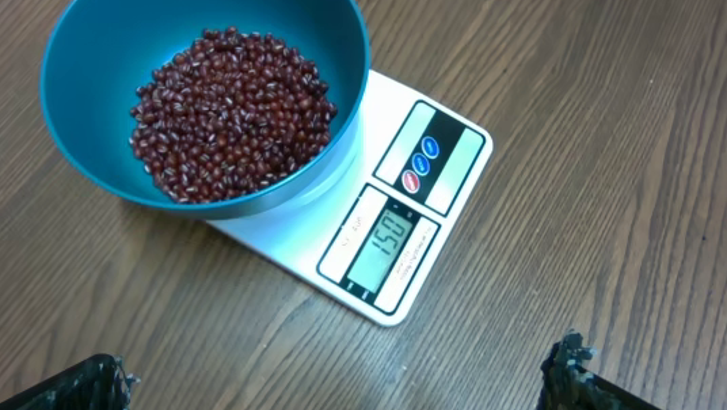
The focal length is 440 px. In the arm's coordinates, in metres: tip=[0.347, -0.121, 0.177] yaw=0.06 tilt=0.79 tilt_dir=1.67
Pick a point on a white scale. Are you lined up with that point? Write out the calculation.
White scale: at (356, 235)
Going straight down, the gripper lands at: (347, 380)
Error right in the image ~ 0.005 m
Error up in the image ~ 0.086 m
Image right, in the arm's axes = (cos(yaw), sin(yaw)) = (cos(0.06), sin(0.06)) = (0.998, 0.060)
Image up, in the arm's axes = (-sin(yaw), cos(yaw)) = (-0.060, 0.998)
Move = error right * image right + error up * image up = 0.005 * (0.998, 0.060) + 0.086 * (-0.060, 0.998) = (0.000, 0.086) m
Target = tip + move = (0.347, -0.121) + (0.000, 0.086) = (0.347, -0.035) m
Length of the move = sqrt(0.000**2 + 0.086**2) = 0.086 m
Lined up (within 0.02 m)? 0.086 >= 0.02, so no
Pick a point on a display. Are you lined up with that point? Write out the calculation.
Display: at (377, 257)
Going straight down, the gripper lands at: (347, 380)
Error right in the image ~ 0.018 m
Error up in the image ~ 0.073 m
Image right, in the arm's axes = (cos(yaw), sin(yaw)) = (cos(0.06), sin(0.06)) = (0.998, 0.060)
Image up, in the arm's axes = (-sin(yaw), cos(yaw)) = (-0.060, 0.998)
Move = error right * image right + error up * image up = 0.018 * (0.998, 0.060) + 0.073 * (-0.060, 0.998) = (0.014, 0.074) m
Target = tip + move = (0.347, -0.121) + (0.014, 0.074) = (0.361, -0.047) m
Length of the move = sqrt(0.014**2 + 0.074**2) = 0.075 m
Lined up (within 0.02 m)? 0.075 >= 0.02, so no
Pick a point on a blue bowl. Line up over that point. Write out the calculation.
Blue bowl: at (133, 21)
Going straight down, the gripper lands at: (347, 380)
Error right in the image ~ -0.128 m
Error up in the image ~ 0.202 m
Image right, in the arm's axes = (cos(yaw), sin(yaw)) = (cos(0.06), sin(0.06)) = (0.998, 0.060)
Image up, in the arm's axes = (-sin(yaw), cos(yaw)) = (-0.060, 0.998)
Move = error right * image right + error up * image up = -0.128 * (0.998, 0.060) + 0.202 * (-0.060, 0.998) = (-0.140, 0.194) m
Target = tip + move = (0.347, -0.121) + (-0.140, 0.194) = (0.207, 0.073) m
Length of the move = sqrt((-0.140)**2 + 0.194**2) = 0.239 m
Lined up before moving (within 0.02 m)? 0.239 >= 0.02, so no
